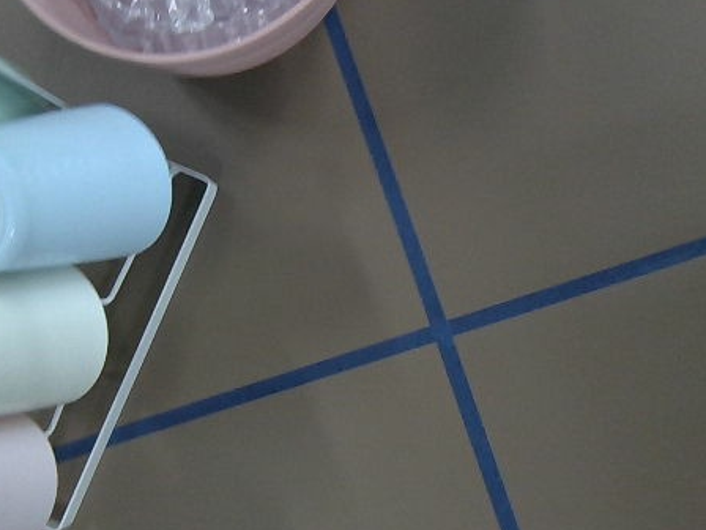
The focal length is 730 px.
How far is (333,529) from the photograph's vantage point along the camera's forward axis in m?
0.415

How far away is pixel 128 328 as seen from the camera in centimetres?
43.9

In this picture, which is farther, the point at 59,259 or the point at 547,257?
the point at 547,257

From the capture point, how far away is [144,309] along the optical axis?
439 mm

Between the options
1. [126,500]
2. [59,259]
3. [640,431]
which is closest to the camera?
[59,259]

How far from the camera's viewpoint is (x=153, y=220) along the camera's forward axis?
0.345 metres

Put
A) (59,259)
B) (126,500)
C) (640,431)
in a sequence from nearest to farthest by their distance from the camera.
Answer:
1. (59,259)
2. (640,431)
3. (126,500)

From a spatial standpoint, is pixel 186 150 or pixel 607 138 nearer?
pixel 607 138

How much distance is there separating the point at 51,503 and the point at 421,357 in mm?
206

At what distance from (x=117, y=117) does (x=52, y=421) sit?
19.6cm

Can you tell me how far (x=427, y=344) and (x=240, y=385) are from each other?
4.44 inches

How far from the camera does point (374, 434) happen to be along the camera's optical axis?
1.373ft

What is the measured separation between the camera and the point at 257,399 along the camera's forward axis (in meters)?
0.428

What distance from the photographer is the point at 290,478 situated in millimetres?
421

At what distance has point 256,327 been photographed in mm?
433

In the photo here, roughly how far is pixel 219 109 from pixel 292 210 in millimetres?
78

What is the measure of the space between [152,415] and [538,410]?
22.5cm

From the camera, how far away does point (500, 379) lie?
0.414 m

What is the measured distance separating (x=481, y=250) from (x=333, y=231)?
3.44 inches

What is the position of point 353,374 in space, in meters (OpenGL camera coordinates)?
(0.000, -0.064, -0.424)

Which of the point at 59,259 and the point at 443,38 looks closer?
the point at 59,259

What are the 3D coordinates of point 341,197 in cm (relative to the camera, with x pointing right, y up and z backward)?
(-0.7, 4.0, -43.6)

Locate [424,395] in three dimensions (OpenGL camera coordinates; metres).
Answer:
(0.041, -0.075, -0.418)
